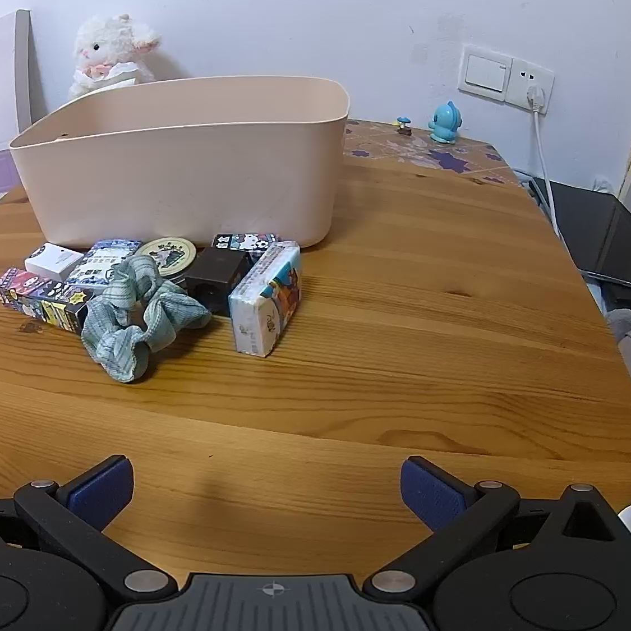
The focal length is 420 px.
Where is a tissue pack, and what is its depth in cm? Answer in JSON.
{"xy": [267, 302], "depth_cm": 24.6}
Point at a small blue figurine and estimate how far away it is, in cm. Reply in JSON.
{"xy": [443, 121], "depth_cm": 53.9}
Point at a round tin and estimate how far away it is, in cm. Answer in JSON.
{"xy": [169, 252], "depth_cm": 31.5}
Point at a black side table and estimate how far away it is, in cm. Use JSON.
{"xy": [612, 244], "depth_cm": 46.3}
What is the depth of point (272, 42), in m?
0.542
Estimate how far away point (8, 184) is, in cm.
68.0
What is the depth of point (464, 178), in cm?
47.3
